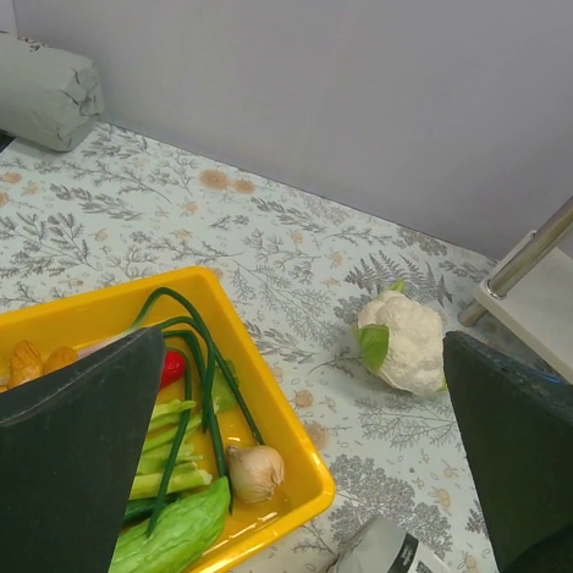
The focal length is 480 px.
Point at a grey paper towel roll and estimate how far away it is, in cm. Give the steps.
Pixel: (36, 91)
Endpoints: (15, 135), (45, 46)
Size in pixels = √((45 − 15)² + (135 − 46)²) = 94 px
Physical size ≈ 10.5 cm
Distance from the camera = focal length × physical size ÷ size in pixels = 480 × 10.5 ÷ 94 = 53.6 cm
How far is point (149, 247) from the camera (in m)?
0.54
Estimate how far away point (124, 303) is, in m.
0.42
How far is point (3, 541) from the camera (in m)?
0.07
